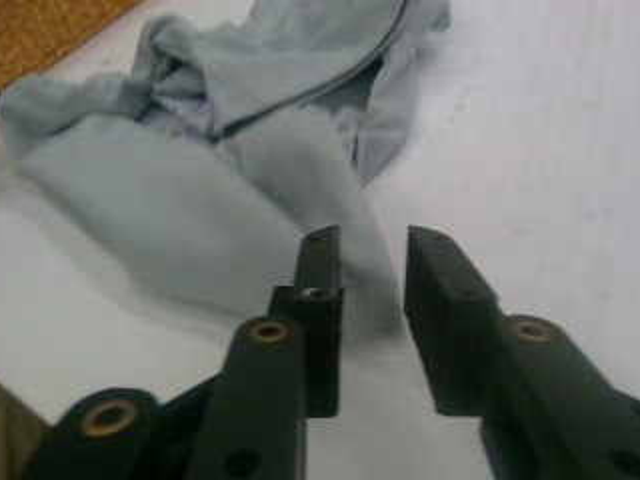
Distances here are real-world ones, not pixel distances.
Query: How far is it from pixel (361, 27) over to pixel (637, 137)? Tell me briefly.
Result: I'd say 15.2cm.
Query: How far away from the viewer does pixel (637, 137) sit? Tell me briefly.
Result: It's about 17.9cm away.
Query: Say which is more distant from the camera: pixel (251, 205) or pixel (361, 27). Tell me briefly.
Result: Pixel (361, 27), by depth.
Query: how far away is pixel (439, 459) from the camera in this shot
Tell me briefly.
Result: The depth is 12.6cm.
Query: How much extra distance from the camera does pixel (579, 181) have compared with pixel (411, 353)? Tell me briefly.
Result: Estimated 2.5cm.
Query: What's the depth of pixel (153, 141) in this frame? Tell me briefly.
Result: 23.7cm.
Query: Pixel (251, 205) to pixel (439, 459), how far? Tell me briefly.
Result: Straight line: 11.9cm.
